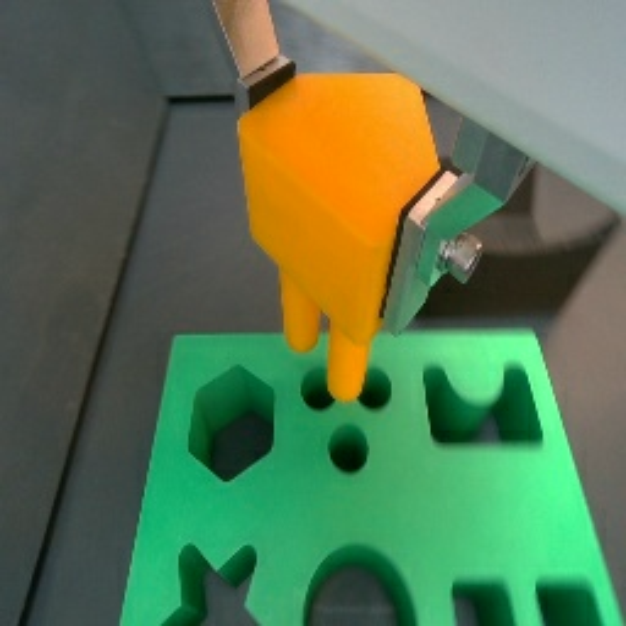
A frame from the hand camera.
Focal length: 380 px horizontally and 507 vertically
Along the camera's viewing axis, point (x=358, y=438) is 22.5 cm out.
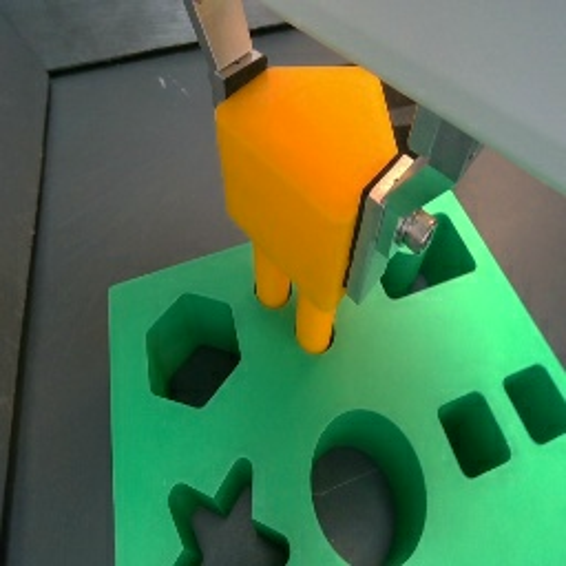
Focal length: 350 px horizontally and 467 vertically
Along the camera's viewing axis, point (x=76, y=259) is 27.6 cm out.
